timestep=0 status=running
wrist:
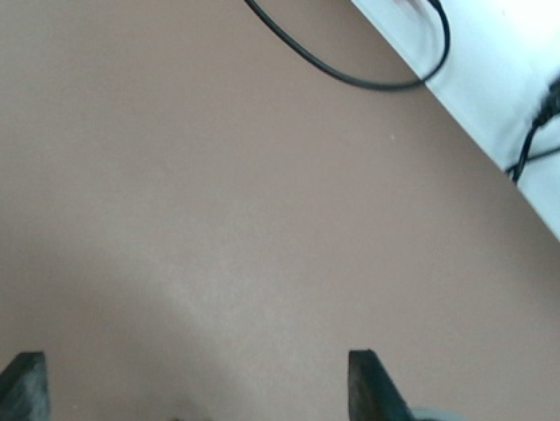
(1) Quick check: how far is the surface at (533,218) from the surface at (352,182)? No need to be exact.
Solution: 7 in
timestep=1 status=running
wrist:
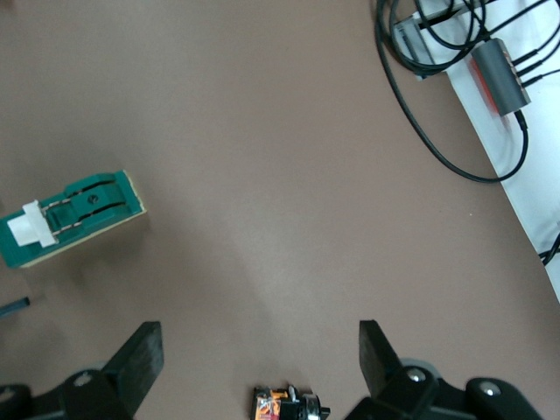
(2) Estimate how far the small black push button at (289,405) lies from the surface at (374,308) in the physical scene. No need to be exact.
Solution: 5 in
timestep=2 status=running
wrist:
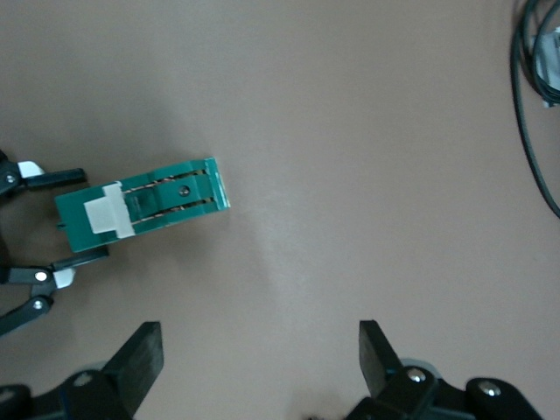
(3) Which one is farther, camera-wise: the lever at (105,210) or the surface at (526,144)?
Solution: the surface at (526,144)
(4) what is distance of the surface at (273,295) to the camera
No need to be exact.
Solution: 12 in
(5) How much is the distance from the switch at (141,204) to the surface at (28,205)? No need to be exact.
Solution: 4 in
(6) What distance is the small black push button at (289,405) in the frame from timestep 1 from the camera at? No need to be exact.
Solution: 13 in
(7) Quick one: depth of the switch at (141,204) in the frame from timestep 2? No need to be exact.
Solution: 10 in
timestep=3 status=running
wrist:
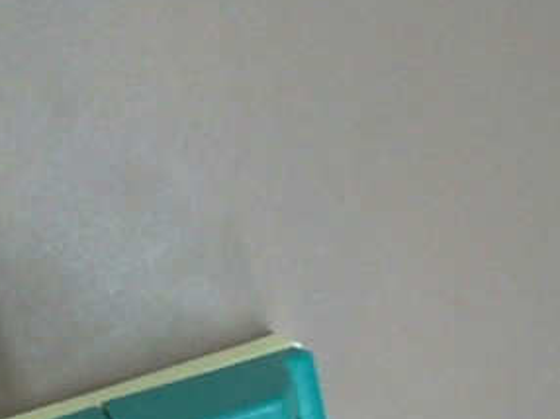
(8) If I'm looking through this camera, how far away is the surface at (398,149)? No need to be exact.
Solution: 9 in
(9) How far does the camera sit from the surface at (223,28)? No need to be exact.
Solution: 8 in
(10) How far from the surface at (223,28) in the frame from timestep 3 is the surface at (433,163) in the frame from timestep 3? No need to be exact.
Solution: 3 in
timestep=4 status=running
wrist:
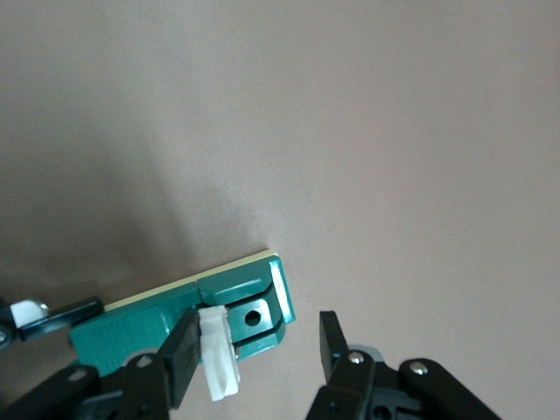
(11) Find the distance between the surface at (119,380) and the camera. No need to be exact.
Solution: 4 in
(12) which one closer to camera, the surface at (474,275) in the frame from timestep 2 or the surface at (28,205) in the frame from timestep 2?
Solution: the surface at (28,205) in the frame from timestep 2
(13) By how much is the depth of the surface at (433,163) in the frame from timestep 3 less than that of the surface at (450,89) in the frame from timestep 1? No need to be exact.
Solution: 8 in
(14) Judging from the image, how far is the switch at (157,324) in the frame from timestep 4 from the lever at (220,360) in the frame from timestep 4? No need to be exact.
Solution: 2 in
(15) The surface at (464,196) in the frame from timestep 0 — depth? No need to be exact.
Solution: 19 in
